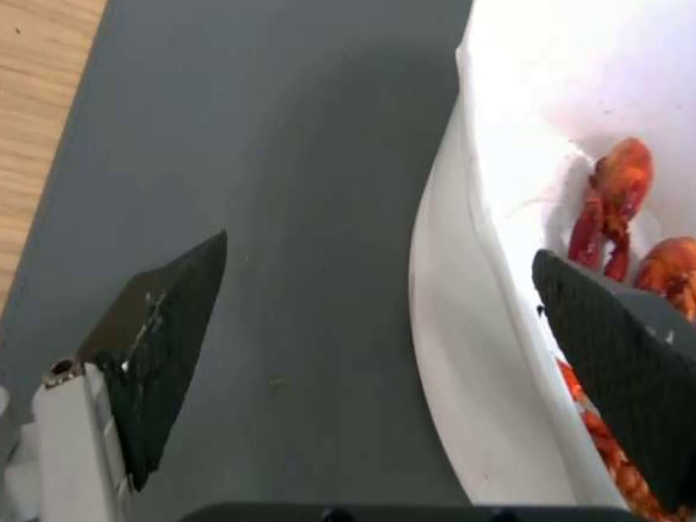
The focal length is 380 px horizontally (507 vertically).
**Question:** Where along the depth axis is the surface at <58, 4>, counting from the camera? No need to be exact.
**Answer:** 19 cm.

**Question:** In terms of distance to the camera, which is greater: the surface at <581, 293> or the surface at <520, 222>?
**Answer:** The surface at <520, 222>.

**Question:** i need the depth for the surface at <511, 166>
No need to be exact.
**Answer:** 21 cm.

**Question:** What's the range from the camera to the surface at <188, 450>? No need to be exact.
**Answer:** 14 cm.

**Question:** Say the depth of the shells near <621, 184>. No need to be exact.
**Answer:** 21 cm.

